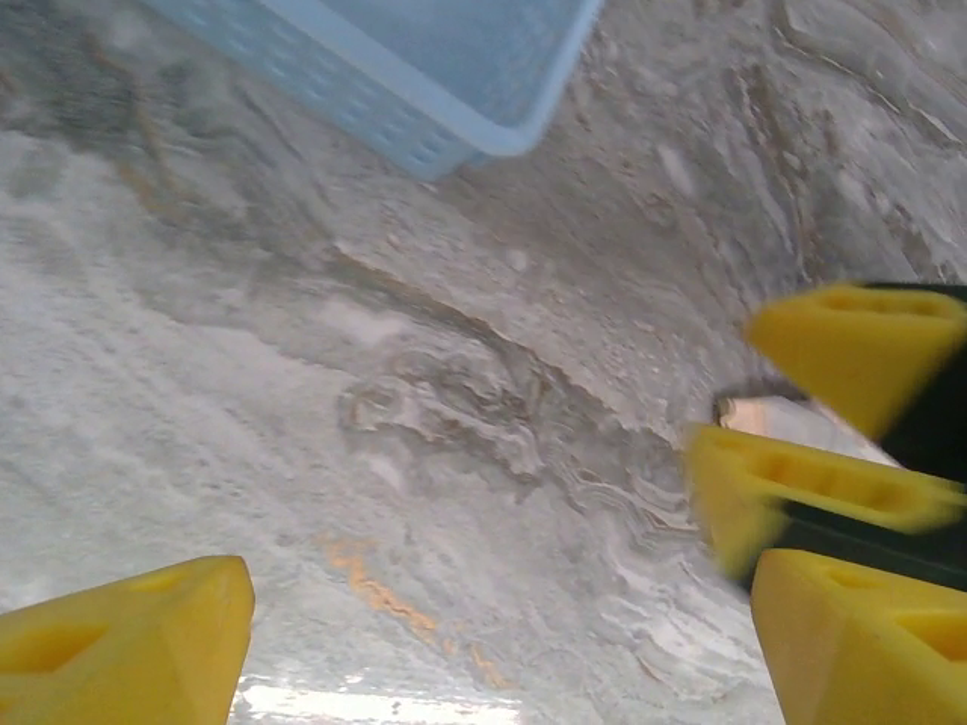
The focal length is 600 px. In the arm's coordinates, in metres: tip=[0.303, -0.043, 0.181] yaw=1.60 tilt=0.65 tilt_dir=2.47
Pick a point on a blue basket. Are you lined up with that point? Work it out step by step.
Blue basket: pixel (431, 97)
Spot straight below the gripper: (319, 462)
Offset right in the image ≈ 0.016 m
Offset up in the image ≈ 0.118 m
Image right, in the arm's axes = (cos(yaw), sin(yaw)) = (cos(1.60), sin(1.60)) = (-0.029, 1.000)
Image up, in the arm's axes = (-sin(yaw), cos(yaw)) = (-1.000, -0.029)
Move = offset right × image right + offset up × image up = 0.016 × (-0.029, 1.000) + 0.118 × (-1.000, -0.029) = (-0.118, 0.013) m
Goal = tip + move = (0.303, -0.043) + (-0.118, 0.013) = (0.185, -0.030) m
Length of the move = √((-0.118)² + 0.013²) = 0.119 m
Lined up (within 0.02 m)? 0.119 ≥ 0.02, so no
